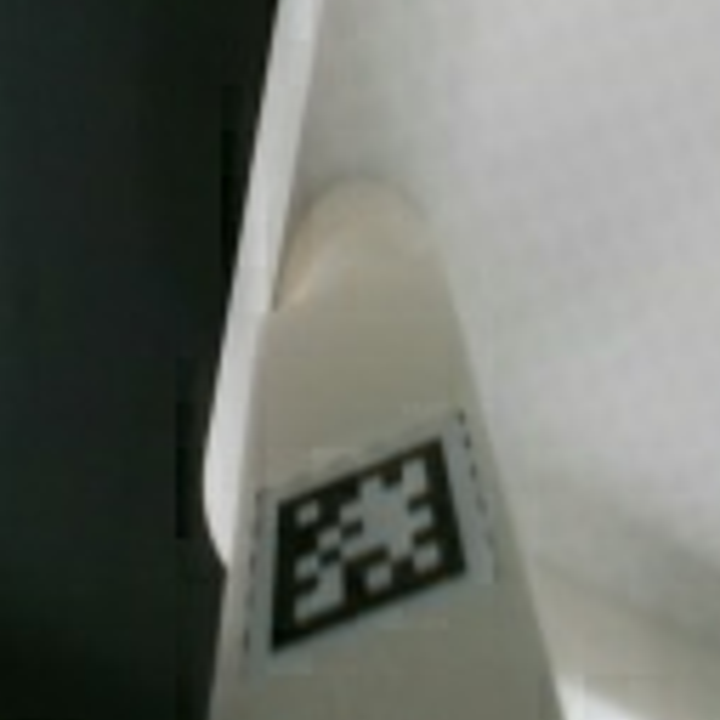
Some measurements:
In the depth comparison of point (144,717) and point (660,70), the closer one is point (660,70).
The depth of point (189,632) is 20 cm.
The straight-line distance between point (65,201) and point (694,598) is 14 cm.
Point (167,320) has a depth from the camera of 18 cm.
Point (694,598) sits 20 cm from the camera.
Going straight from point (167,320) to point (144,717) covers 5 cm.
